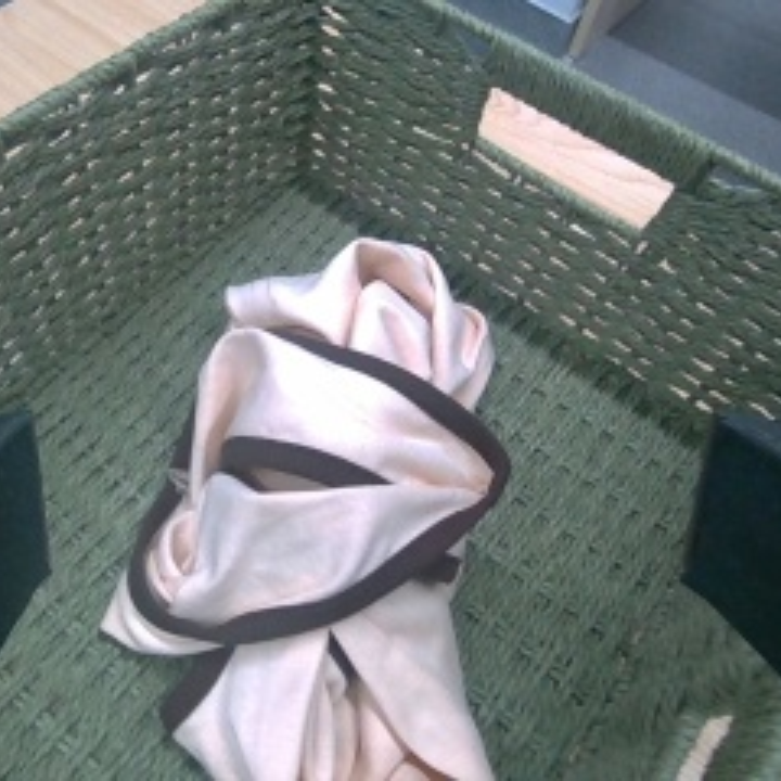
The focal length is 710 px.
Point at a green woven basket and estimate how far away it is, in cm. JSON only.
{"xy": [11, 284], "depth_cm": 25.2}
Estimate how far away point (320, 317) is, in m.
0.253
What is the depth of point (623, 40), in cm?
156.8
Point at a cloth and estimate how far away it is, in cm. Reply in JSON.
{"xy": [340, 470], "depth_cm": 21.2}
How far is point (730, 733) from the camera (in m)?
0.156
